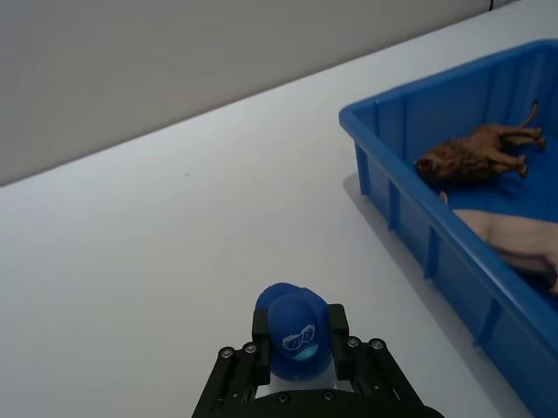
quick check: the point at 337,355 or the point at 213,174 closer to cam?
The point at 337,355
What's nearer the camera in this picture, the point at 358,403 or the point at 315,240?
The point at 358,403
Camera distance of the point at 44,296?
10.0 inches
Measure the point at 358,403 to the point at 81,153, straight line.
17.6 inches
